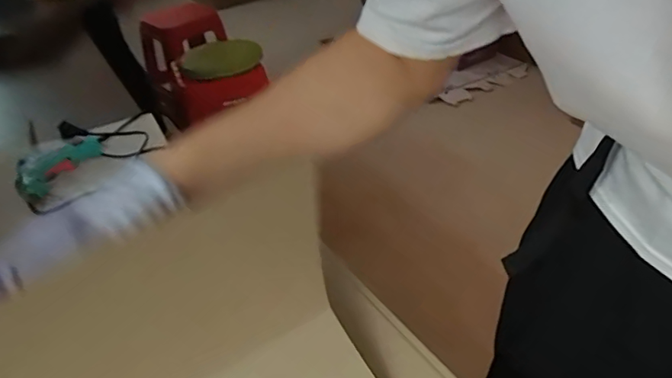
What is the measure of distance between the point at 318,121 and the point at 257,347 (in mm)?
162

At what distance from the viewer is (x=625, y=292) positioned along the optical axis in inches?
16.87

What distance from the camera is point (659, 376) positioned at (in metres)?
0.420

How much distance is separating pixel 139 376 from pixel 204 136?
0.155 meters

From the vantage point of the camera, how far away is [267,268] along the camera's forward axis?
0.324m

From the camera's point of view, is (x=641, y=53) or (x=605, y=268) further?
(x=605, y=268)

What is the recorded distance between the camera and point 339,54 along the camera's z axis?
35.5cm

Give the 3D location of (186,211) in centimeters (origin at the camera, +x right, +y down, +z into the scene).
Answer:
(-8.2, 1.2, 26.8)

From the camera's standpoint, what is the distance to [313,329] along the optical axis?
1.172ft

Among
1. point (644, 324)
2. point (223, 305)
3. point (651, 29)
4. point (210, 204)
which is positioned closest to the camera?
point (651, 29)

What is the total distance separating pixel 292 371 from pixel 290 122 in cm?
17.7

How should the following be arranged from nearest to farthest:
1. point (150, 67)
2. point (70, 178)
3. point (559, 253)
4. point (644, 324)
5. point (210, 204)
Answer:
point (210, 204)
point (644, 324)
point (559, 253)
point (70, 178)
point (150, 67)

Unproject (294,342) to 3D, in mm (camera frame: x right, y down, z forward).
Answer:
(-30, 109, 352)

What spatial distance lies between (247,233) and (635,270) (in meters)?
0.324

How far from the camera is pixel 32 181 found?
630 mm

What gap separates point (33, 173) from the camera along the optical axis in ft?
2.113

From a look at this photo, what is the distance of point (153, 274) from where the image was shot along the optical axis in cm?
28.2

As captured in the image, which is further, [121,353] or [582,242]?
[582,242]

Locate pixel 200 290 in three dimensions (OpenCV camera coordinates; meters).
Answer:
(-0.085, 0.064, 0.308)

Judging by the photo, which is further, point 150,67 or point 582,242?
point 150,67

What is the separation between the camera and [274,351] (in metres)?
0.348

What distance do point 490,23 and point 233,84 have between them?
1309 mm

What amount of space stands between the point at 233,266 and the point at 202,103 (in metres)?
1.238
